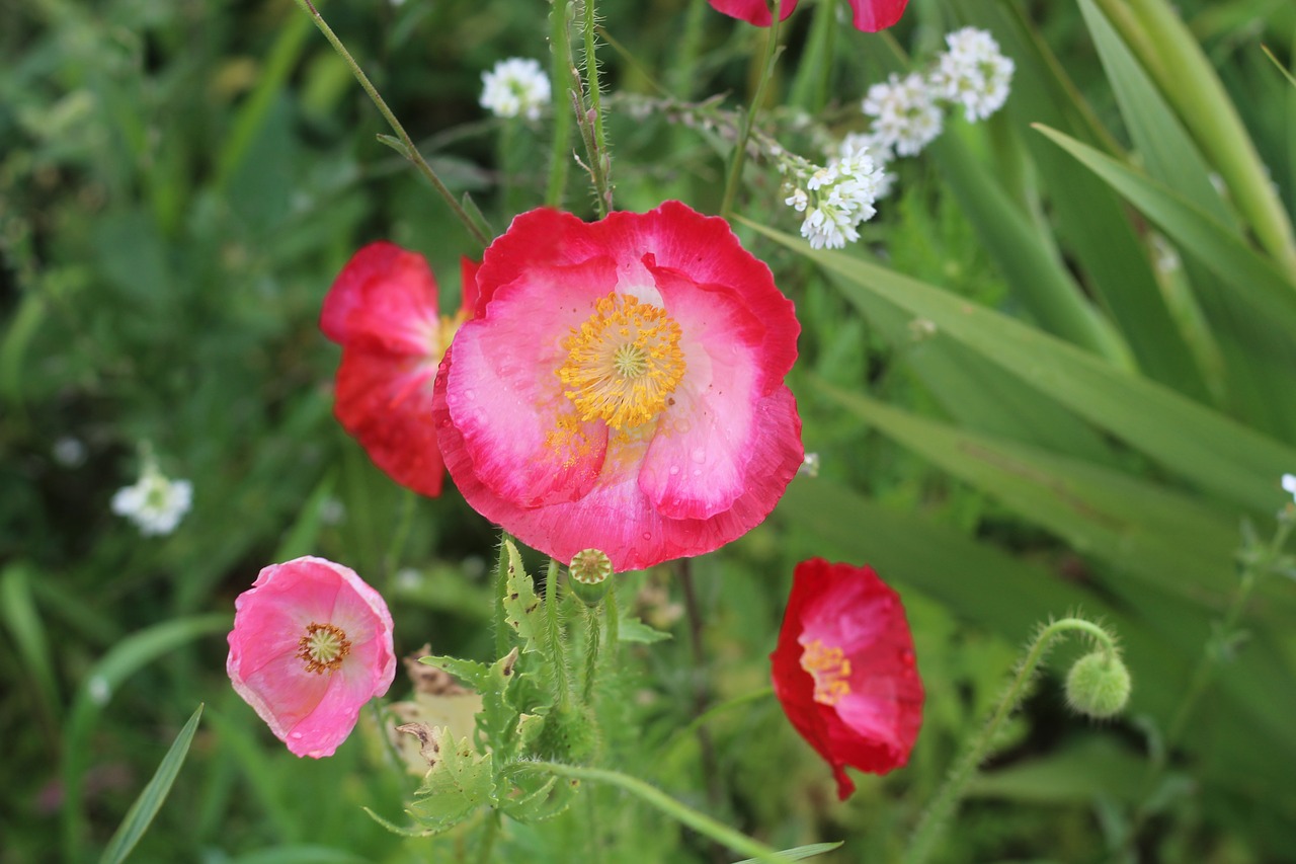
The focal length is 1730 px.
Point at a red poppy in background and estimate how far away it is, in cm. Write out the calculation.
Pixel: (393, 359)
Endpoints: (383, 241), (403, 485)
Size in the image = sqrt((403 - 383)^2 + (485 - 241)^2) = 245 px
Physical size: about 5.2 cm
Depth = focal length * physical size / size in the image = 1730 * 5.2 / 245 = 36.7 cm
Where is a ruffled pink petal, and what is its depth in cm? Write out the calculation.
Pixel: (527, 387)
Endpoints: (518, 503), (537, 267)
Size in the image = sqrt((537 - 518)^2 + (503 - 267)^2) = 237 px
Physical size: about 4.4 cm
Depth = focal length * physical size / size in the image = 1730 * 4.4 / 237 = 32.1 cm
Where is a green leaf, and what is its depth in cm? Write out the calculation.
Pixel: (1079, 503)
Endpoints: (823, 387), (1231, 569)
Size in the image = sqrt((1231 - 823)^2 + (569 - 387)^2) = 447 px
Physical size: about 11.5 cm
Depth = focal length * physical size / size in the image = 1730 * 11.5 / 447 = 44.5 cm
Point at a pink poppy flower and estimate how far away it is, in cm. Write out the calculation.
Pixel: (623, 386)
Endpoints: (438, 435), (796, 338)
Size in the image = sqrt((796 - 438)^2 + (435 - 338)^2) = 371 px
Physical size: about 6.9 cm
Depth = focal length * physical size / size in the image = 1730 * 6.9 / 371 = 32.2 cm
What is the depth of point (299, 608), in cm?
32.5
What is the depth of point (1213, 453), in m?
0.437
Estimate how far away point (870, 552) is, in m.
0.452
